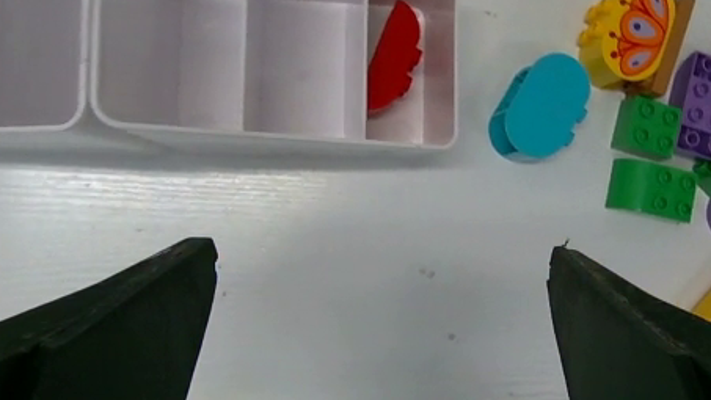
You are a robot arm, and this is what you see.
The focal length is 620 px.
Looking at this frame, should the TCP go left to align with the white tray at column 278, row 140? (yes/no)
Yes
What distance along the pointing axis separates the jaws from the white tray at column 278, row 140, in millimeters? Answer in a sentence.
Along the gripper's pointing direction, the white tray at column 278, row 140 lies ahead of the fingertips by 97 millimeters.
